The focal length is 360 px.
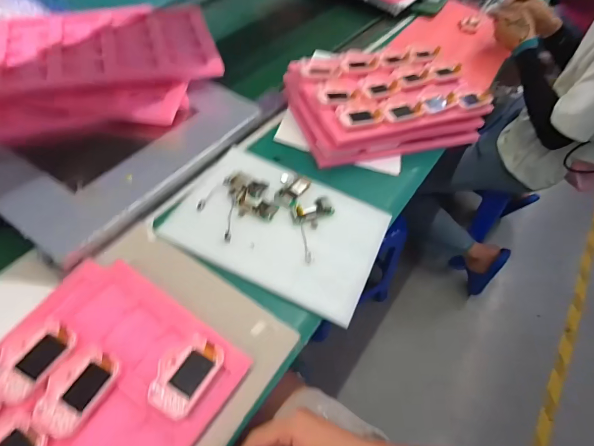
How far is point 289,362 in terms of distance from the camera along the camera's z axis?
47.0 cm

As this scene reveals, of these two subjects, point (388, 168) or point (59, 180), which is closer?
point (59, 180)

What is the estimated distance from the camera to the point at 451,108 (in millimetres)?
692

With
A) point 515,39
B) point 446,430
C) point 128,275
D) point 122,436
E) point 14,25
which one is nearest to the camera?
point 122,436

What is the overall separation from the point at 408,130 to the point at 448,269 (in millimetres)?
851

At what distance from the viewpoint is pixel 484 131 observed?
3.443 feet

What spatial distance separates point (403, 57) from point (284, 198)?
0.45 m

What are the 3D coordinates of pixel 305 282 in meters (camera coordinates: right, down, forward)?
(0.014, 0.088, 0.529)

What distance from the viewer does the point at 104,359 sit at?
418mm

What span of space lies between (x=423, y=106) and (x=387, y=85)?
0.291 feet

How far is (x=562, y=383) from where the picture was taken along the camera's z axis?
1.17 m

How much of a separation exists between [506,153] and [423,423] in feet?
3.03

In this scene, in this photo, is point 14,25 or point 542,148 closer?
point 14,25

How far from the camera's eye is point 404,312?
1.36m

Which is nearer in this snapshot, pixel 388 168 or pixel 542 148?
pixel 388 168

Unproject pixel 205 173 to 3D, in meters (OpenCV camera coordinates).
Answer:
(-0.152, -0.084, 0.615)

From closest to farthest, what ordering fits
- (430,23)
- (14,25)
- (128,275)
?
(128,275) < (14,25) < (430,23)

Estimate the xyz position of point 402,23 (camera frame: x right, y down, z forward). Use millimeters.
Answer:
(301, -567, 1019)

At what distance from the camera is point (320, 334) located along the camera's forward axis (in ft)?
3.42

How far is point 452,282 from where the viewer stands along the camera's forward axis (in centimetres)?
134.0

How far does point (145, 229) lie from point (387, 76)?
1.785 ft

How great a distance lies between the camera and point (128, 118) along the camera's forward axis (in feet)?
1.97

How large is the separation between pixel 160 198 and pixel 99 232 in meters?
0.10
